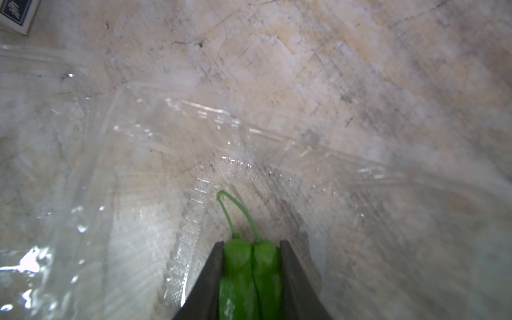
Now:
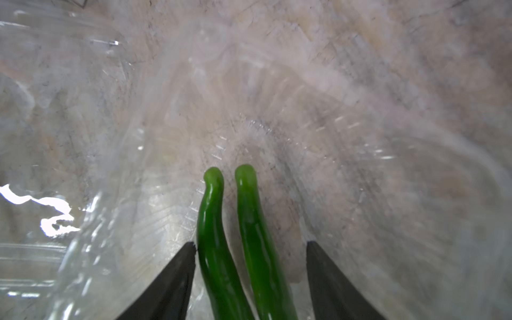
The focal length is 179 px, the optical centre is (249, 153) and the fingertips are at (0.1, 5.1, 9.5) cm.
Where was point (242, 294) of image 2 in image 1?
out of view
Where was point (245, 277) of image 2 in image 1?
out of view
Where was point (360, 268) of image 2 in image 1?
[379, 310]
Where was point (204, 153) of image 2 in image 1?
[184, 193]
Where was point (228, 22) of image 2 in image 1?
[199, 39]
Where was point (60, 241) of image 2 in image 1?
out of view
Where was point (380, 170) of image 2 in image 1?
[386, 192]
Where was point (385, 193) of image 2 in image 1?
[395, 217]
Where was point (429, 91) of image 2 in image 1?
[427, 98]
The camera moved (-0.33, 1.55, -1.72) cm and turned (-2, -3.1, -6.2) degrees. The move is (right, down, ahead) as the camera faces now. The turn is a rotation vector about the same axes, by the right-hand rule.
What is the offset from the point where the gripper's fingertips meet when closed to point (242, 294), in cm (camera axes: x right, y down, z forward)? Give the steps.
In image 1: out of view, so can't triangulate
Depth by eye ≈ 9.4 cm
Right of the camera ≈ -0.4 cm
Down from the camera ≈ 6.9 cm
Offset = (right, down, depth) − fingertips = (-0.4, 6.9, 9.4) − (0.1, 5.1, 9.5) = (-0.5, 1.8, -0.1) cm
Between the fingers? maybe
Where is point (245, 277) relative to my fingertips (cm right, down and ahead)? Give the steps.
In image 1: out of view, so can't triangulate
Depth by eye ≈ 11.9 cm
Right of the camera ≈ -0.3 cm
Down from the camera ≈ 7.7 cm
Offset = (right, down, depth) − fingertips = (-0.3, 7.7, 11.9) − (0.1, 5.1, 9.5) = (-0.4, 2.6, 2.4) cm
Between the fingers? no
